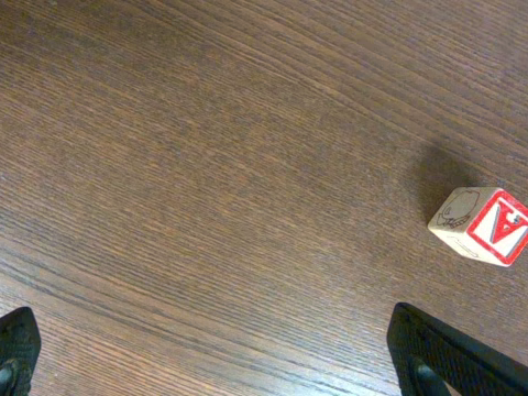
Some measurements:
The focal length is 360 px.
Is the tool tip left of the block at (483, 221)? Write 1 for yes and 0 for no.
1
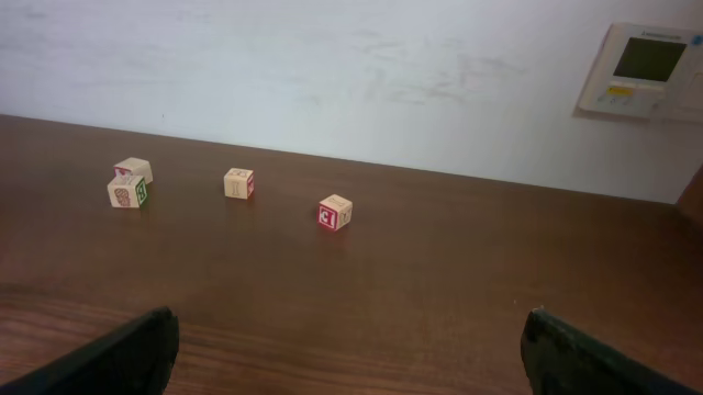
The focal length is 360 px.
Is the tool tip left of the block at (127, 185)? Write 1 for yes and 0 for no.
0
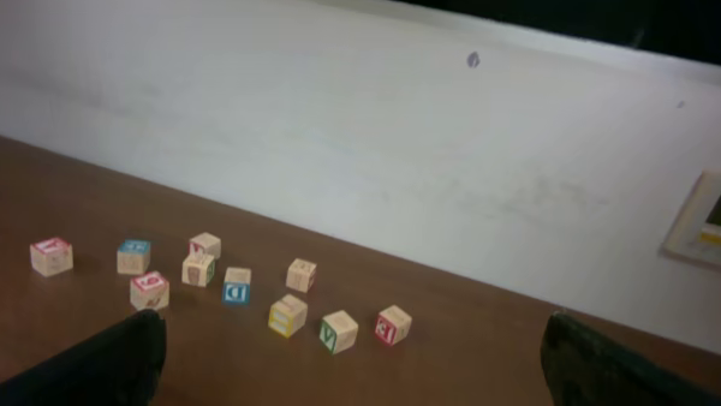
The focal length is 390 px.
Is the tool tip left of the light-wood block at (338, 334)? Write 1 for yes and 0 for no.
0
